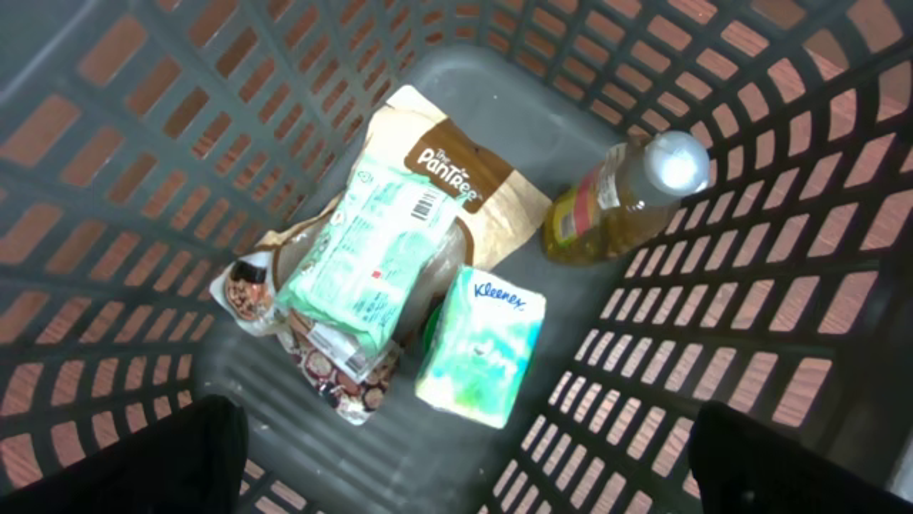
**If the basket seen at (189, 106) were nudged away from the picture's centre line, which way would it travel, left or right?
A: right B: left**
B: left

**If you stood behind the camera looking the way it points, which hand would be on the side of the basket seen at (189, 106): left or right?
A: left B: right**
A: left

